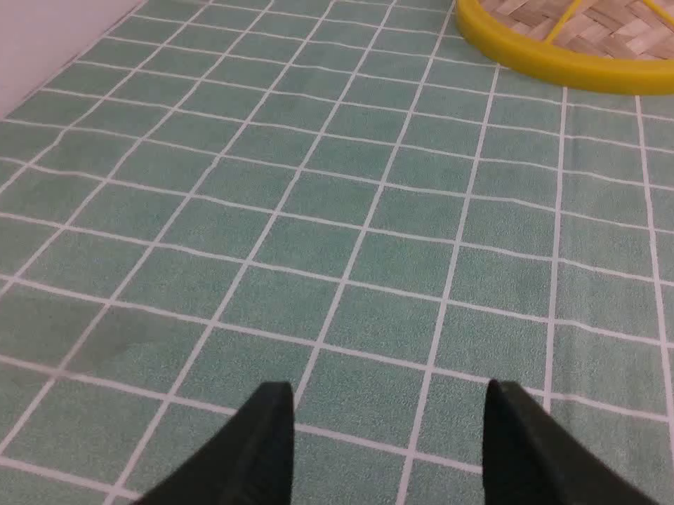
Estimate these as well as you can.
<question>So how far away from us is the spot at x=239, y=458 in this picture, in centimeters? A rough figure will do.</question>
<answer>8 centimeters.</answer>
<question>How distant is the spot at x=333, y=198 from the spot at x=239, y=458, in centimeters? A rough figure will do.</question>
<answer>26 centimeters.</answer>
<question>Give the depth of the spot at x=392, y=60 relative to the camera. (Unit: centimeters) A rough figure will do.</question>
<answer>45 centimeters.</answer>
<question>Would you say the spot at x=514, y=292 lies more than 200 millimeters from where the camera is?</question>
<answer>Yes.</answer>
